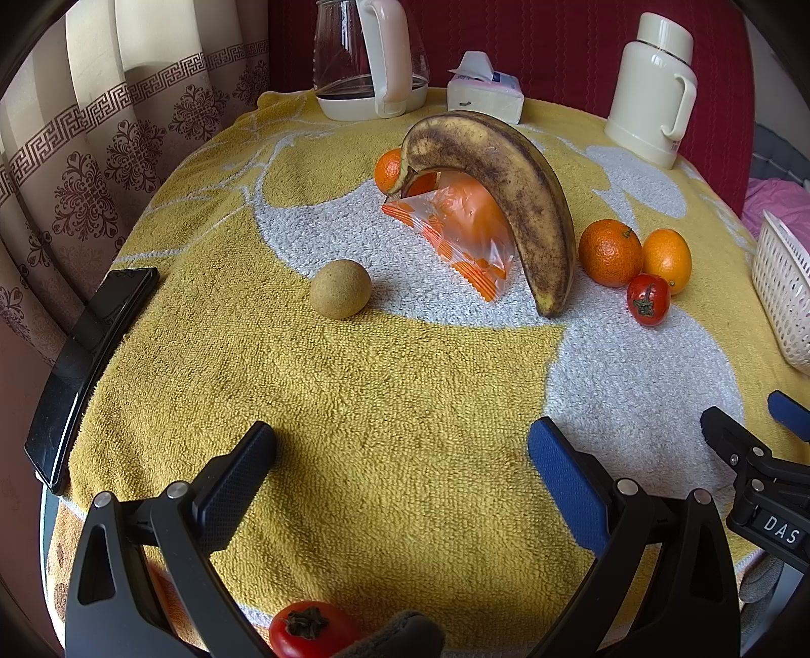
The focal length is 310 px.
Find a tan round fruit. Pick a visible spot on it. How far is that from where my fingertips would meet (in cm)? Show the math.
Where the fingertips would meet: at (401, 414), depth ≈ 13.1 cm
Tan round fruit: at (340, 290), depth ≈ 13.1 cm
Ahead = object depth - fingertip depth = 13.1 - 13.1 = 0.0 cm
Right of the fingertips ≈ -2.6 cm
Down from the fingertips ≈ -5.3 cm
Straight-line distance = √(ahead² + right² + down²) = √(0.0² + (-2.6)² + (-5.3)²) = 5.9 cm
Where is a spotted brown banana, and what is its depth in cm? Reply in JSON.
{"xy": [511, 198], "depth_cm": 11.3}
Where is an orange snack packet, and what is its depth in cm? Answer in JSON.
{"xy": [455, 228], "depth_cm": 14.4}
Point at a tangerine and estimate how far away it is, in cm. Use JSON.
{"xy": [610, 251], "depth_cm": 13.2}
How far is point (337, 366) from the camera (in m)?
0.13
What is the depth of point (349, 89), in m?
0.28
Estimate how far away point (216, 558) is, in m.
0.08
